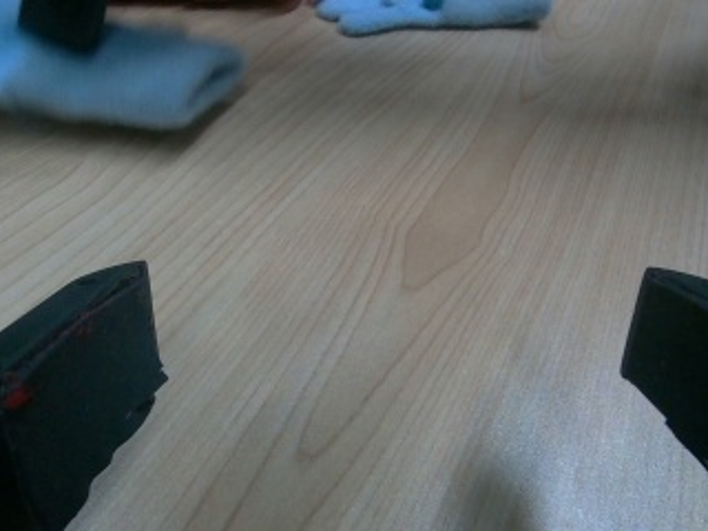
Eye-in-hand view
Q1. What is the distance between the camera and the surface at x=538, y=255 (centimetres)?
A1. 16.2 cm.

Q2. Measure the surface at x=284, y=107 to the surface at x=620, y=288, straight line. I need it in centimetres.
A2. 15.0 cm.

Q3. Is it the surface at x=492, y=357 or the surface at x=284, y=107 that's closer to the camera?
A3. The surface at x=492, y=357.

